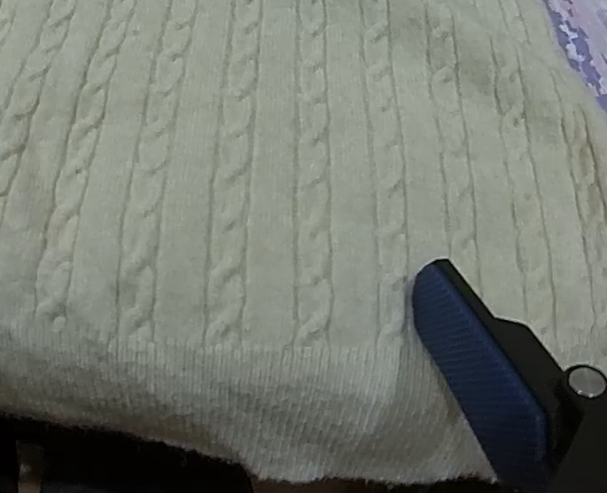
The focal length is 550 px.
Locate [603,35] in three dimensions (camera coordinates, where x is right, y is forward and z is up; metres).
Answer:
(0.122, 0.181, 0.073)

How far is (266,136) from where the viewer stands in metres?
0.127

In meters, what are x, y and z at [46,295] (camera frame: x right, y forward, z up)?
(-0.052, 0.103, -0.012)

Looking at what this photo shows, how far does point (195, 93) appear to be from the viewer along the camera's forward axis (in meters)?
0.128

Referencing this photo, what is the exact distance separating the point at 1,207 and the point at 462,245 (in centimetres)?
10.5

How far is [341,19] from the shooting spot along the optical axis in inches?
5.75

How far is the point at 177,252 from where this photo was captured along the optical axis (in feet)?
0.368

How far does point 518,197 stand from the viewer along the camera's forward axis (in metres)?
0.133

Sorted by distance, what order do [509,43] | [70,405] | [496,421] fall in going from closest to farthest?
[496,421]
[70,405]
[509,43]

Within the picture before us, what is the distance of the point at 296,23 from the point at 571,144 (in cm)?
8.5

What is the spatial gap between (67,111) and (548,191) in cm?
12.4

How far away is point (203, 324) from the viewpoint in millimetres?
109

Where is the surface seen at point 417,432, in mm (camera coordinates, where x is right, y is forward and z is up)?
(27, 116, -42)

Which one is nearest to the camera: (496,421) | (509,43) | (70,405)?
(496,421)

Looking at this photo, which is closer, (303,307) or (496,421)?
(496,421)

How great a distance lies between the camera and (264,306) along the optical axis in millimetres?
113

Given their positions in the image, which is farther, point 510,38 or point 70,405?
point 510,38

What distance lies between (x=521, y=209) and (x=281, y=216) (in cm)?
6.2

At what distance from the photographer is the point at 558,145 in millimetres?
138

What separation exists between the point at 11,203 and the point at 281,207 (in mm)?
60

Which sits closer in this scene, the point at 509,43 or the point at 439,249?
the point at 439,249

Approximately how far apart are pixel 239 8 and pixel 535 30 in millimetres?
98

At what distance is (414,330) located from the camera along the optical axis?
0.118 metres
